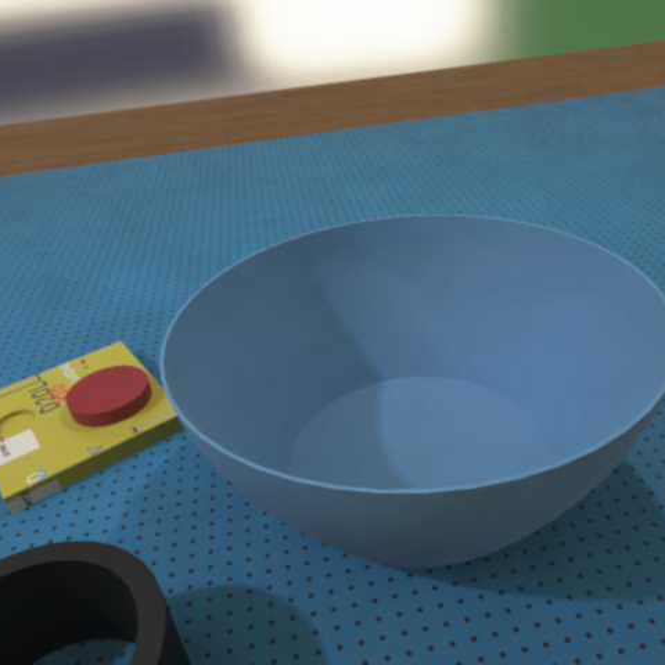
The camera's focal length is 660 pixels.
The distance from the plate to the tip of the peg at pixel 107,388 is 0.9 centimeters.
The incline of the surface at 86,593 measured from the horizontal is 90 degrees.
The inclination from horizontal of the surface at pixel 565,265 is 73 degrees.
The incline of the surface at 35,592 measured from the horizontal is 90 degrees.
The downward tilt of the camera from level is 32 degrees.
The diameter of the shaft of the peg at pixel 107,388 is 4.6 centimeters.
